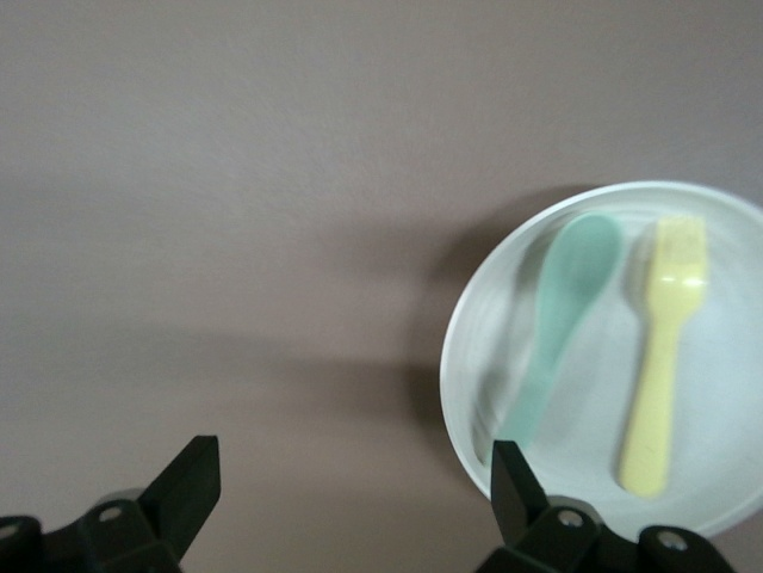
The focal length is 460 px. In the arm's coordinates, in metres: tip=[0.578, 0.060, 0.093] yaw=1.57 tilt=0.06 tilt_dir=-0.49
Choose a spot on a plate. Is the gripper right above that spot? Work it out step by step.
Plate: at (713, 490)
Going straight down, the gripper lands at: (372, 375)
Offset right in the picture ≈ 0.195 m
Offset up in the picture ≈ -0.070 m
Picture right, in the arm's axes = (cos(yaw), sin(yaw)) = (cos(1.57), sin(1.57)) = (0.001, 1.000)
Picture up, in the arm's axes = (-sin(yaw), cos(yaw)) = (-1.000, 0.001)
Move = offset right × picture right + offset up × picture up = 0.195 × (0.001, 1.000) + (-0.070) × (-1.000, 0.001) = (0.070, 0.195) m
New position = tip + move = (0.578, 0.060) + (0.070, 0.195) = (0.648, 0.255) m
Length of the move = √(0.070² + 0.195²) = 0.207 m
Lined up (within 0.02 m)? 0.207 ≥ 0.02, so no
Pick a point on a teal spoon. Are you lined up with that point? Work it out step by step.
Teal spoon: at (581, 259)
Going straight down, the gripper lands at: (372, 375)
Offset right in the picture ≈ 0.110 m
Offset up in the picture ≈ 0.065 m
Picture right, in the arm's axes = (cos(yaw), sin(yaw)) = (cos(1.57), sin(1.57)) = (0.001, 1.000)
Picture up, in the arm's axes = (-sin(yaw), cos(yaw)) = (-1.000, 0.001)
Move = offset right × picture right + offset up × picture up = 0.110 × (0.001, 1.000) + 0.065 × (-1.000, 0.001) = (-0.065, 0.110) m
New position = tip + move = (0.578, 0.060) + (-0.065, 0.110) = (0.513, 0.170) m
Length of the move = √((-0.065)² + 0.110²) = 0.128 m
Lined up (within 0.02 m)? 0.128 ≥ 0.02, so no
